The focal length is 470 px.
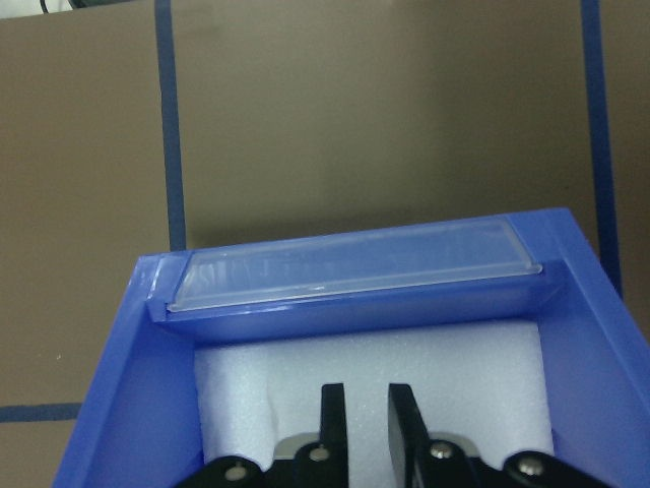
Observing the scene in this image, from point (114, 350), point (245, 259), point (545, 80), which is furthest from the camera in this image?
point (545, 80)

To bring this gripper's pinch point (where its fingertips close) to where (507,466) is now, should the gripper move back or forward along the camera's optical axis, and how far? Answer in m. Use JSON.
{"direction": "back", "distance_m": 0.055}

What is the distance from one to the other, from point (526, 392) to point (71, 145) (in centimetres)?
31.1

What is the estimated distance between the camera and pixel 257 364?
25.7 cm

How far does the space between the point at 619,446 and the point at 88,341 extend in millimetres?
293

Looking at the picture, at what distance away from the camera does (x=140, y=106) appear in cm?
30.2

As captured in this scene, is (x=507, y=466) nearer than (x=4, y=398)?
Yes

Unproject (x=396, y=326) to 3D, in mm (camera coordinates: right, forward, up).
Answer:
(36, 249, -43)

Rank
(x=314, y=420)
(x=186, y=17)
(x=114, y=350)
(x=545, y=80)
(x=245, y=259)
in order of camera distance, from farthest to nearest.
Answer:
(x=186, y=17) → (x=545, y=80) → (x=314, y=420) → (x=245, y=259) → (x=114, y=350)

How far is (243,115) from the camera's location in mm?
296

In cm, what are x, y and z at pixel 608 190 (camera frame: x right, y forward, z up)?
(16.4, 27.5, 3.2)

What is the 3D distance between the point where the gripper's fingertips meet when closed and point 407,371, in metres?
0.10

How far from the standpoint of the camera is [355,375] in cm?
25.3

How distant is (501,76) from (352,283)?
0.549 feet

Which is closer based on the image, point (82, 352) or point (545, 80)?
point (545, 80)

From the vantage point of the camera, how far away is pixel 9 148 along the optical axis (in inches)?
12.22

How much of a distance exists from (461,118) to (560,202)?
76mm

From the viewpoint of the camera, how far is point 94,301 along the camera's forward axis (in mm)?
304

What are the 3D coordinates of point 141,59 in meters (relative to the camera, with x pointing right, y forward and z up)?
(-0.120, 0.303, 0.120)

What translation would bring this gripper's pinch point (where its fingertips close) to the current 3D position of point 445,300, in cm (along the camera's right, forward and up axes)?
(4.0, 5.1, 3.3)

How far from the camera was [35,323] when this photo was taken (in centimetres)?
30.8

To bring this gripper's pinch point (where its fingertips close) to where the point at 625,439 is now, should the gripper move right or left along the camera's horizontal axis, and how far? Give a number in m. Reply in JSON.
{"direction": "right", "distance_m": 0.090}

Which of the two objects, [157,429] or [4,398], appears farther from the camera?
[4,398]

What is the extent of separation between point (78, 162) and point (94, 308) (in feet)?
0.31

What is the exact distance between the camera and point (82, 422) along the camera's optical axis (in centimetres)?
17.2

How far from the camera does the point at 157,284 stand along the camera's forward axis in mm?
224

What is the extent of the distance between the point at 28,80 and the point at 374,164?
0.23m
